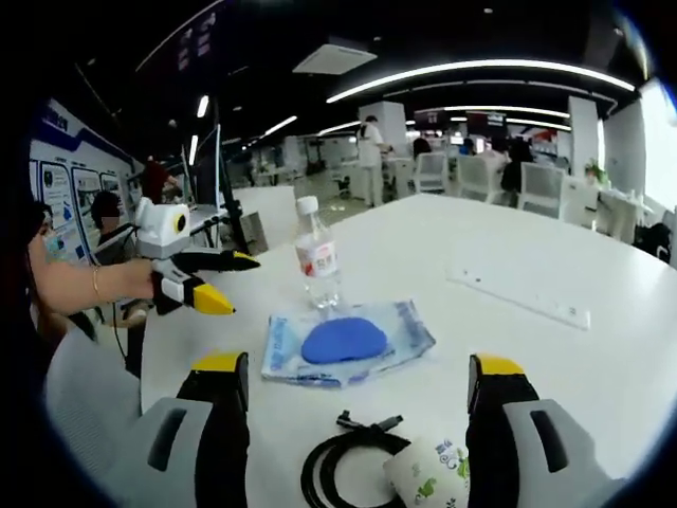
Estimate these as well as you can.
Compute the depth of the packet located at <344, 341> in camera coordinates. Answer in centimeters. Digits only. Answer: 27.6
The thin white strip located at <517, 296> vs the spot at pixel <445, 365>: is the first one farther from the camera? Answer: yep
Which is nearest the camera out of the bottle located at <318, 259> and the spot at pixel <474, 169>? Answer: bottle located at <318, 259>
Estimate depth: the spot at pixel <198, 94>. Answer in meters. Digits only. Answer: 2.483
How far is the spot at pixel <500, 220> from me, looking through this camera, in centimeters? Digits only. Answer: 61.6
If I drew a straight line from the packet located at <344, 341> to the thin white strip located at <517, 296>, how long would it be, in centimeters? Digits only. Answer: 29.7
